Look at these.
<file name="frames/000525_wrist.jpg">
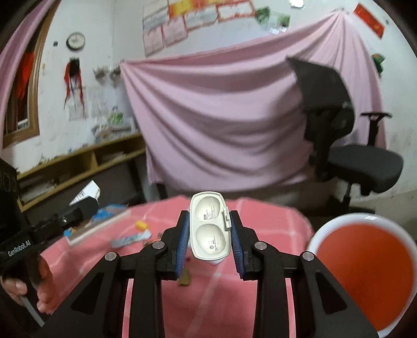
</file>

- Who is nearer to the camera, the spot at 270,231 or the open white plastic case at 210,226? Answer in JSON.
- {"value": "open white plastic case at 210,226"}
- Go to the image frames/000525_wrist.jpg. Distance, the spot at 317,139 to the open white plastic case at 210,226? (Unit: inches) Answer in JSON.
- {"value_in": 22.1}
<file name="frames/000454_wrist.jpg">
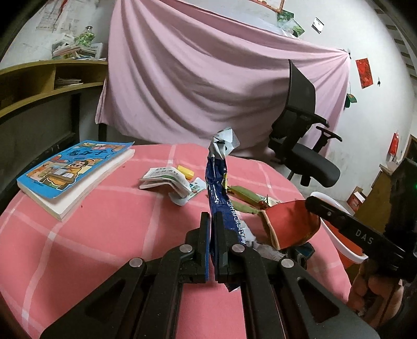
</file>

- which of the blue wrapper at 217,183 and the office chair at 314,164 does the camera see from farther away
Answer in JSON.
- {"value": "office chair"}
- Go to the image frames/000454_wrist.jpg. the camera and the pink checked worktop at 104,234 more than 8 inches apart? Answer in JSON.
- {"value": false}
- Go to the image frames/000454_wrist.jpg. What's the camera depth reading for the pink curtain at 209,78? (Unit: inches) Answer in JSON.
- {"value_in": 32.0}
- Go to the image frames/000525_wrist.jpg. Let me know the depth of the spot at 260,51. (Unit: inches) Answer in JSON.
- {"value_in": 28.4}
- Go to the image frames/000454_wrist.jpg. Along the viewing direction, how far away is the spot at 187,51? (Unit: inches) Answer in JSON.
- {"value_in": 28.5}
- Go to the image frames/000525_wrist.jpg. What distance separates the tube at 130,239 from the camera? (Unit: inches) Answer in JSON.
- {"value_in": 10.1}
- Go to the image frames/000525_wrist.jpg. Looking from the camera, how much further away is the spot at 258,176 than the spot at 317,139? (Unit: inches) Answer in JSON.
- {"value_in": 19.9}
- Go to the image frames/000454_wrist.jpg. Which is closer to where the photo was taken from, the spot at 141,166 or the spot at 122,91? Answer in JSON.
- {"value": "spot at 141,166"}
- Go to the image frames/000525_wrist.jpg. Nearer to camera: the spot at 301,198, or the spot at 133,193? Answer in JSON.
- {"value": "spot at 301,198"}
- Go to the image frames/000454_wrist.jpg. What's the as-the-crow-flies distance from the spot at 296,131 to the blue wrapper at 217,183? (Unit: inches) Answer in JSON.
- {"value_in": 26.0}
